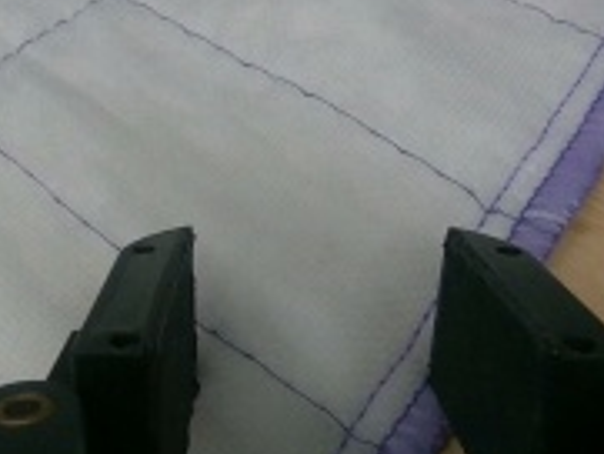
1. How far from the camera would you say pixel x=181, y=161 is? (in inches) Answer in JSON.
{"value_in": 5.1}
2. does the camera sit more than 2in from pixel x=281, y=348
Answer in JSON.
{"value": true}
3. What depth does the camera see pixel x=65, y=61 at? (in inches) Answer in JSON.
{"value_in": 5.5}
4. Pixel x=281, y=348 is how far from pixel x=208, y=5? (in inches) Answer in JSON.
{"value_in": 3.0}
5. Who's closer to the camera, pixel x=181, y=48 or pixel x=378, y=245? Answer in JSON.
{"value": "pixel x=378, y=245"}
